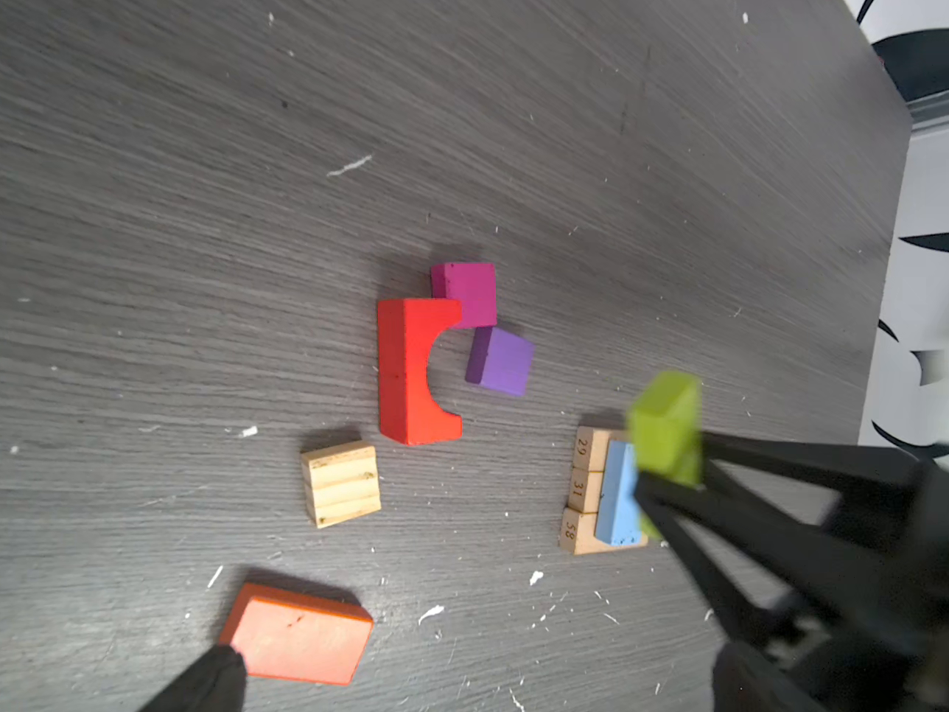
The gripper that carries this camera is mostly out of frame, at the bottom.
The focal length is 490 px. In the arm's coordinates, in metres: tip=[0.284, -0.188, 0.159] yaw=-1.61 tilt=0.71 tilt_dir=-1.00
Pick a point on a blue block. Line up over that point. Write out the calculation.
Blue block: at (619, 528)
Spot straight below the gripper: (270, 495)
Offset right in the image: about 0.199 m
Offset up in the image: about -0.044 m
Image right, in the arm's axes = (cos(yaw), sin(yaw)) = (cos(-1.61), sin(-1.61)) = (-0.039, -0.999)
Image up, in the arm's axes = (-sin(yaw), cos(yaw)) = (0.999, -0.039)
Move = offset right * image right + offset up * image up = 0.199 * (-0.039, -0.999) + (-0.044) * (0.999, -0.039) = (-0.052, -0.197) m
Target = tip + move = (0.284, -0.188) + (-0.052, -0.197) = (0.232, -0.385) m
Length of the move = sqrt((-0.052)^2 + (-0.197)^2) = 0.204 m
Lined up already (within 0.02 m)? 0.204 >= 0.02, so no
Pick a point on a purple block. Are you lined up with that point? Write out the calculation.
Purple block: at (501, 352)
Spot straight below the gripper: (270, 495)
Offset right in the image: about 0.113 m
Offset up in the image: about 0.057 m
Image right, in the arm's axes = (cos(yaw), sin(yaw)) = (cos(-1.61), sin(-1.61)) = (-0.039, -0.999)
Image up, in the arm's axes = (-sin(yaw), cos(yaw)) = (0.999, -0.039)
Move = offset right * image right + offset up * image up = 0.113 * (-0.039, -0.999) + 0.057 * (0.999, -0.039) = (0.053, -0.115) m
Target = tip + move = (0.284, -0.188) + (0.053, -0.115) = (0.337, -0.303) m
Length of the move = sqrt(0.053^2 + (-0.115)^2) = 0.127 m
Lined up (within 0.02 m)? 0.127 >= 0.02, so no
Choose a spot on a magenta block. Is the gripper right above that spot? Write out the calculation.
Magenta block: at (462, 281)
Spot straight below the gripper: (270, 495)
Offset right in the image: about 0.088 m
Offset up in the image: about 0.090 m
Image right, in the arm's axes = (cos(yaw), sin(yaw)) = (cos(-1.61), sin(-1.61)) = (-0.039, -0.999)
Image up, in the arm's axes = (-sin(yaw), cos(yaw)) = (0.999, -0.039)
Move = offset right * image right + offset up * image up = 0.088 * (-0.039, -0.999) + 0.090 * (0.999, -0.039) = (0.086, -0.091) m
Target = tip + move = (0.284, -0.188) + (0.086, -0.091) = (0.370, -0.279) m
Length of the move = sqrt(0.086^2 + (-0.091)^2) = 0.125 m
Lined up (within 0.02 m)? 0.125 >= 0.02, so no
